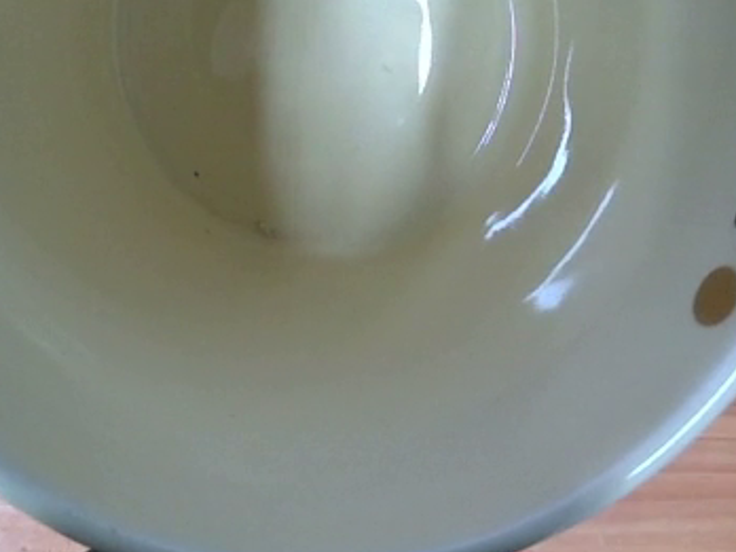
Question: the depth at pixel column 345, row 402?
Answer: Depth: 4.0 inches.

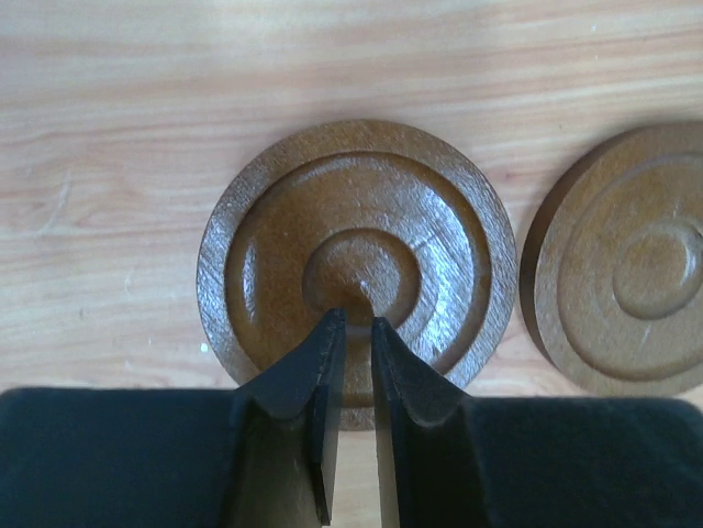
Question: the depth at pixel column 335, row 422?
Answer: Depth: 4.9 inches.

